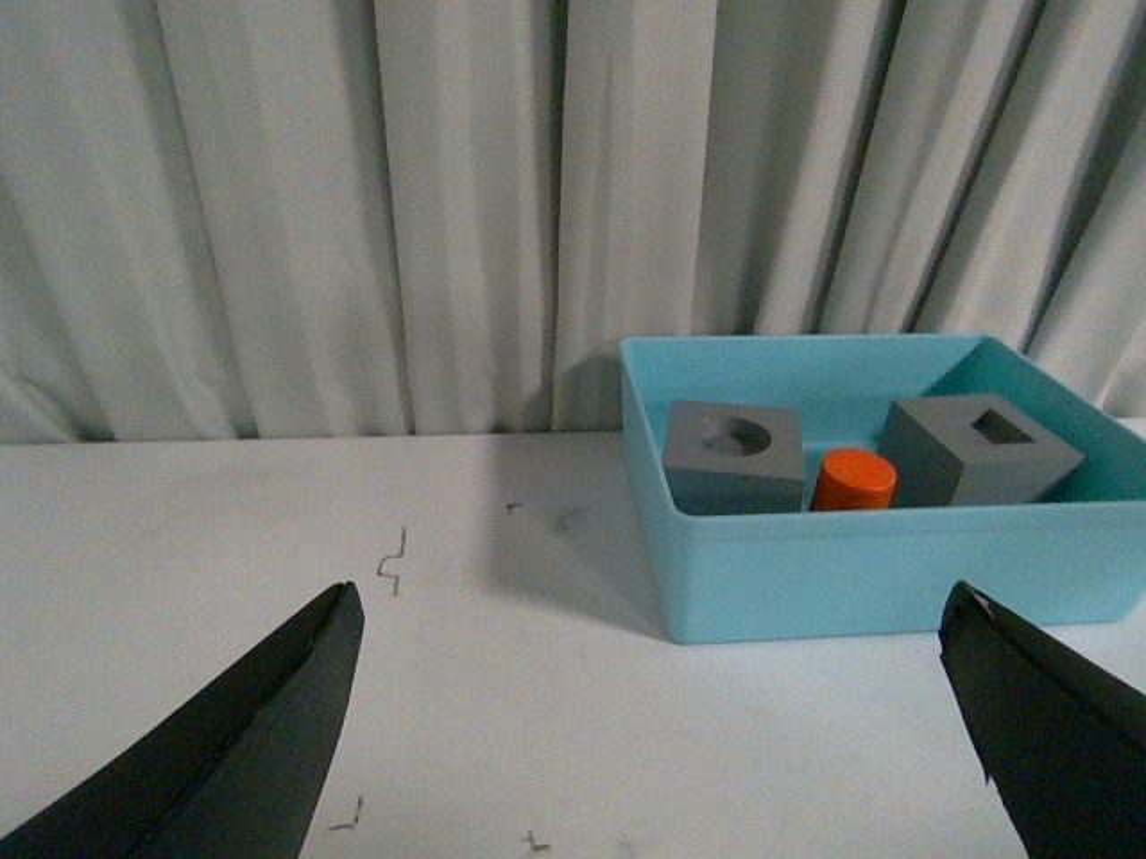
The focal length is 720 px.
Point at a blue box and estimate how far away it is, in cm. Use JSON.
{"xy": [761, 577], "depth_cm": 39.1}
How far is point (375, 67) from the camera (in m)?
0.47
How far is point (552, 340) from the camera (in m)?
0.59
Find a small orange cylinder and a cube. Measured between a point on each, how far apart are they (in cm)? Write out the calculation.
Small orange cylinder: at (856, 478), depth ≈ 44.0 cm
Cube: at (960, 451), depth ≈ 46.2 cm
Gap in the image plane ≈ 7.9 cm
Depth gap = 46.2 - 44.0 = 2.2 cm
Total distance = sqrt(gap in the image plane^2 + depth gap^2) = sqrt(7.9^2 + 2.2^2) = 8.2 cm
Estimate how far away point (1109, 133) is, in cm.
53.7
